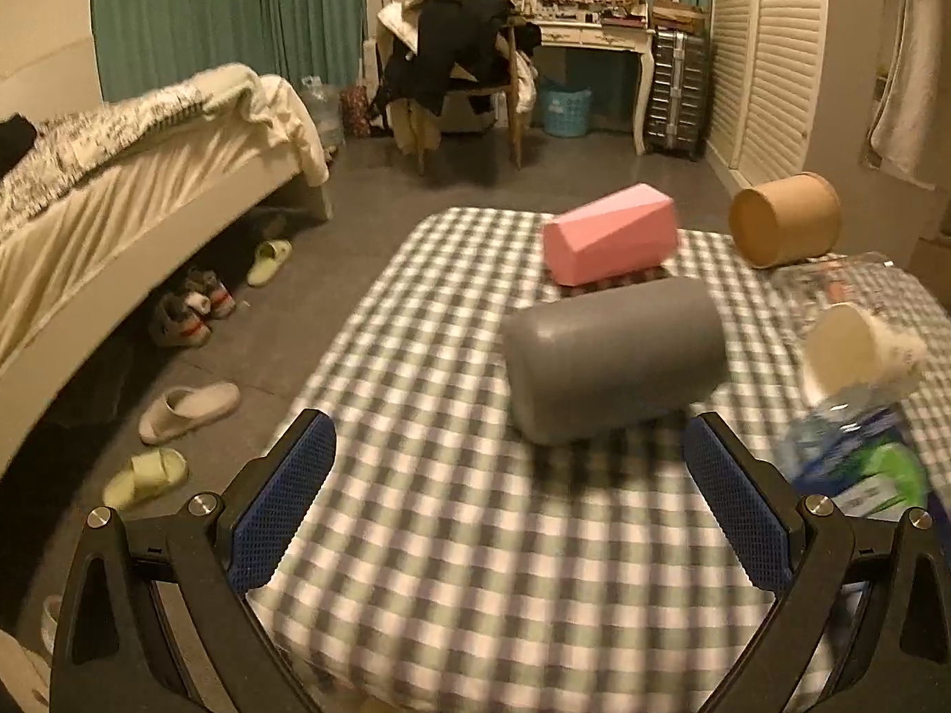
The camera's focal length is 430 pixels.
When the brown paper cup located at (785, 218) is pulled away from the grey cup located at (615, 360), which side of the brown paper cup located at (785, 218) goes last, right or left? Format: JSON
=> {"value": "left"}
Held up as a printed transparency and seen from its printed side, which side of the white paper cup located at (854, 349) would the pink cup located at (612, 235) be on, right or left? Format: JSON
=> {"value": "left"}
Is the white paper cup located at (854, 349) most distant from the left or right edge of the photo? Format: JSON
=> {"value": "left"}
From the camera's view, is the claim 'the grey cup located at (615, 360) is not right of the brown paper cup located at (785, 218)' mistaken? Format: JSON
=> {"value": "no"}
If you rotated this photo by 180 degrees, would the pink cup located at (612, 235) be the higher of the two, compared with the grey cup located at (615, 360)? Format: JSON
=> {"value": "no"}
